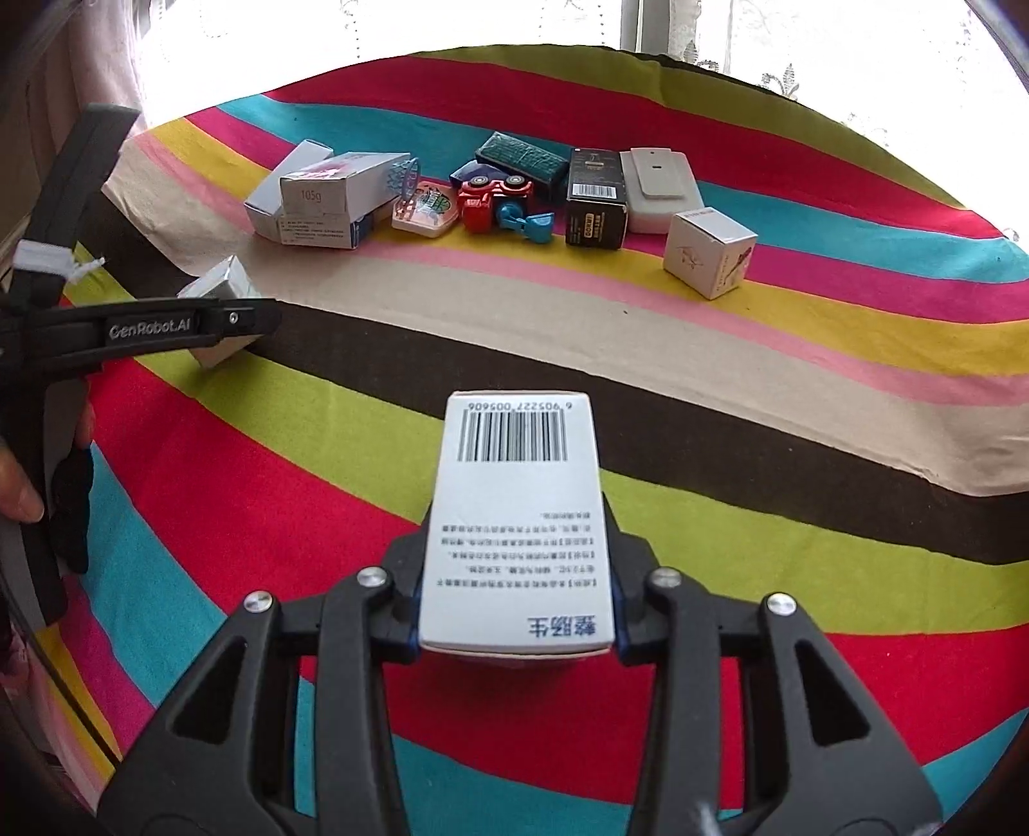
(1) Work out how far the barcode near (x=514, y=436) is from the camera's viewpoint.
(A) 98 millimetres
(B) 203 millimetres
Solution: (A)
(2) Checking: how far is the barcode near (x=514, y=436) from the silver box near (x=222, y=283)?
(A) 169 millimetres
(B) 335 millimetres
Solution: (A)
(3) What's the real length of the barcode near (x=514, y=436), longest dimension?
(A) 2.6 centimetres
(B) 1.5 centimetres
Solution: (A)
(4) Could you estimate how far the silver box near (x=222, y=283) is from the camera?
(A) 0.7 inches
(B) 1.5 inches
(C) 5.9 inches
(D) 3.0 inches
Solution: (C)
